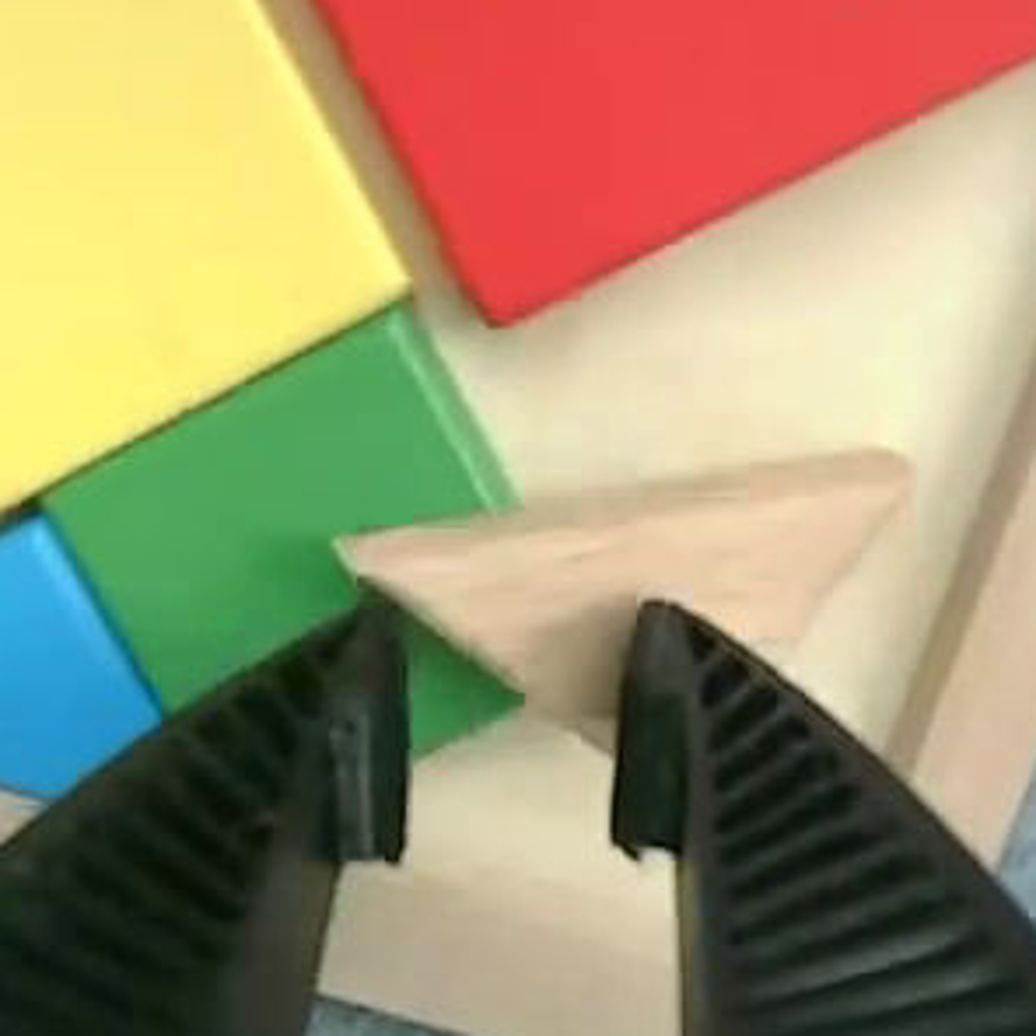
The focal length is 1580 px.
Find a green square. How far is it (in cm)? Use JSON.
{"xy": [201, 530], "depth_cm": 13.0}
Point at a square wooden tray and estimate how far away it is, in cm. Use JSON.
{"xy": [985, 295], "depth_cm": 13.0}
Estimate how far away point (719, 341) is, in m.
0.131
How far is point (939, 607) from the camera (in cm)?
13.5
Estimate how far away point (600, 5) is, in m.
0.119
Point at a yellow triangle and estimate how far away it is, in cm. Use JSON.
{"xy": [85, 197], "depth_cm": 12.4}
